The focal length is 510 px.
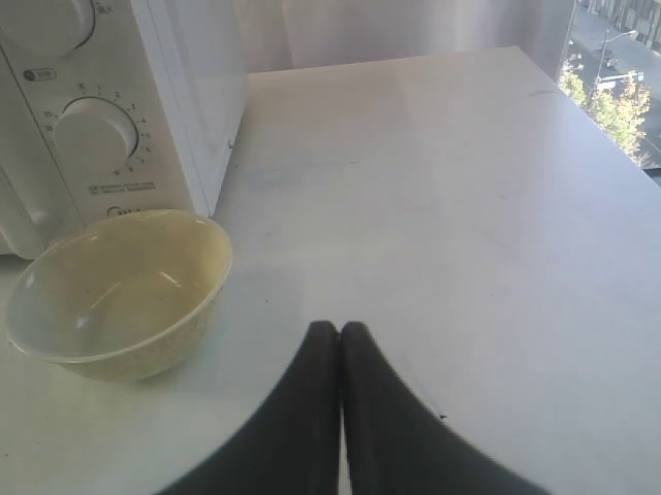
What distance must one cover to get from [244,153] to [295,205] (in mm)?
122

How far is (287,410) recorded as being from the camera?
0.257 ft

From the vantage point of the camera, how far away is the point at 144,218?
357 mm

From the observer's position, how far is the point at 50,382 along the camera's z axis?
31.9 cm

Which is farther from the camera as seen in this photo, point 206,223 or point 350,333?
point 206,223

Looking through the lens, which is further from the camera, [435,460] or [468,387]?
[468,387]

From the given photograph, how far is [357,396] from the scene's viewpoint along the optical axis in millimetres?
84

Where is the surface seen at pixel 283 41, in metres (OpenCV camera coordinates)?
(-0.069, -0.277, 0.768)

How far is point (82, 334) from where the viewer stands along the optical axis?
33.3 centimetres

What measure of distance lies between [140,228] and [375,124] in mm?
308

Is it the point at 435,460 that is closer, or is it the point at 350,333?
the point at 435,460

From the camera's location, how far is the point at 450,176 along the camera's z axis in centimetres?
47.2

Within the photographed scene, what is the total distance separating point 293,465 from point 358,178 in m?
0.43

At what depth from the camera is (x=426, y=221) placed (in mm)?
422

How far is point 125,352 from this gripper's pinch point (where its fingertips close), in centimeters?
18.2

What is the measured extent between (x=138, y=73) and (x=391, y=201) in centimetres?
23.0

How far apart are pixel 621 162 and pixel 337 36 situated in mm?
444

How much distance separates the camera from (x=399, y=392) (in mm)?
86

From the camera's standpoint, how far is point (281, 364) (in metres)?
0.32

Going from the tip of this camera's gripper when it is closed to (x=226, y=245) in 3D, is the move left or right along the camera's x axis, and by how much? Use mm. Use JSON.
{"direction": "left", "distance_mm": 66}

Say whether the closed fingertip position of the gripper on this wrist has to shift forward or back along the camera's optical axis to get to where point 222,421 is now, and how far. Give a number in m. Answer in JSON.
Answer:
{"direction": "forward", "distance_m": 0.168}

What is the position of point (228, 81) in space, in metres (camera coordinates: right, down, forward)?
(-0.105, -0.150, 0.532)

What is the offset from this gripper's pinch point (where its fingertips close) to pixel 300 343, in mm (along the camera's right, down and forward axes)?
(-21, 42, 208)

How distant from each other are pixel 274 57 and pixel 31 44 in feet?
1.72

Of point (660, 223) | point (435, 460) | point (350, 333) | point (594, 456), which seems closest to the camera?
point (435, 460)

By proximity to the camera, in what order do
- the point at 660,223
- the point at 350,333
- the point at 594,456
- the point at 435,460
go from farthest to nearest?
1. the point at 660,223
2. the point at 594,456
3. the point at 350,333
4. the point at 435,460

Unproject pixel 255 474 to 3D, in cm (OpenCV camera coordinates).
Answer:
(-0.9, 2.9, 6.1)
